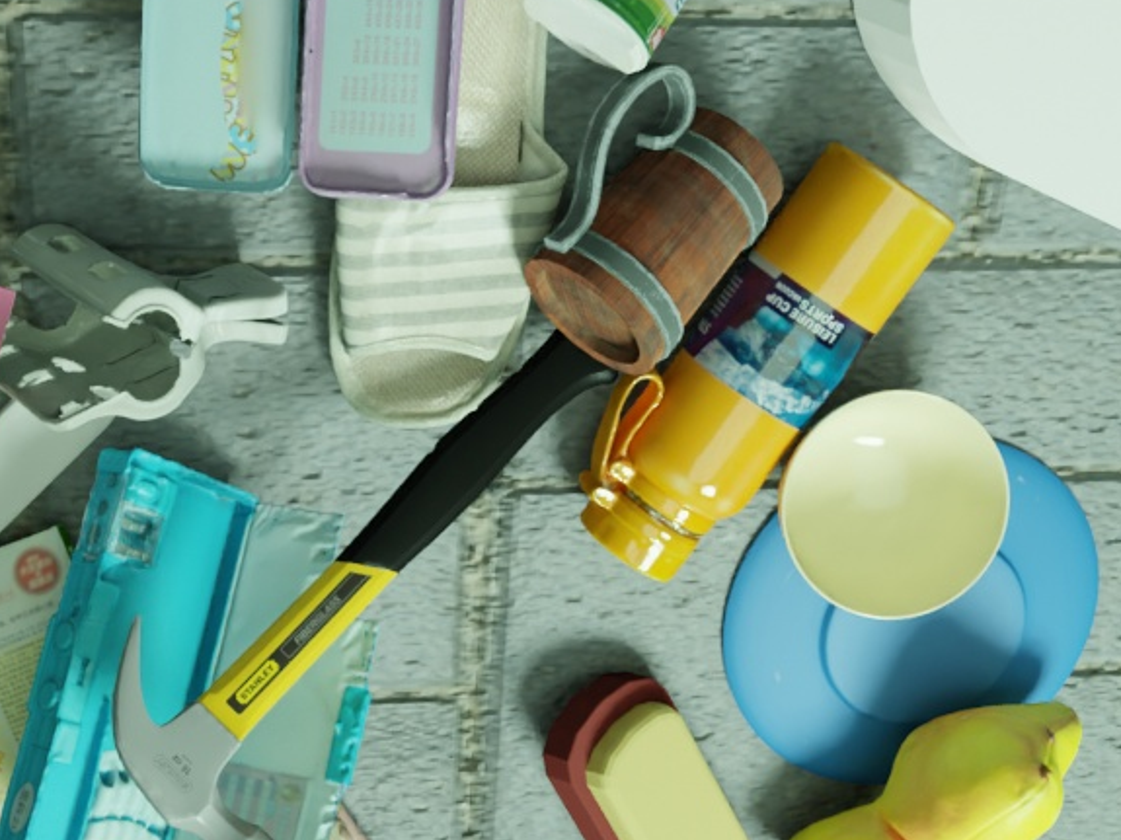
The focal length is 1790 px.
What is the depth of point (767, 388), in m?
0.89
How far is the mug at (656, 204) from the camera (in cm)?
86.0
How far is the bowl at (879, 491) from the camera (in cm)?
94.8
